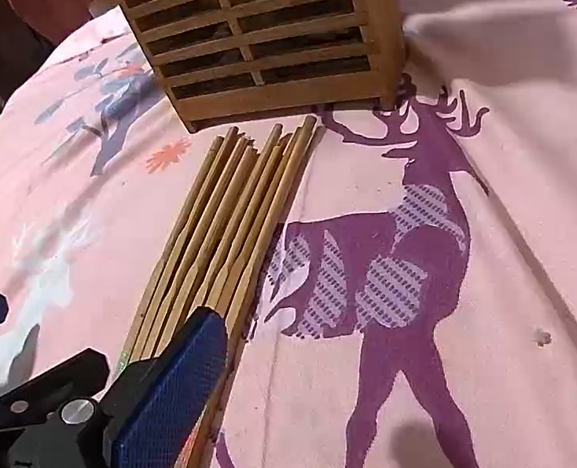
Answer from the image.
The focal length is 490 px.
I'd like the distance from the camera to the surface at (x=473, y=27).
Answer:
25.6 cm
How far is the surface at (x=204, y=33) from where the picture was taken?
Answer:
25.3 cm
The surface at (x=509, y=110) is how far from the camera?
Answer:
20.2 cm
Please give distance of the surface at (x=204, y=33) from the surface at (x=164, y=447).
Answer:
22.5 cm
Which sits in front relative to the camera, the surface at (x=18, y=294) or the surface at (x=164, y=447)?
Answer:
the surface at (x=164, y=447)
Quick one: depth of the surface at (x=250, y=91)?
Answer:
27.0 cm
What distance is there between the surface at (x=473, y=27) and the surface at (x=273, y=182)?
Answer:
15.3 cm
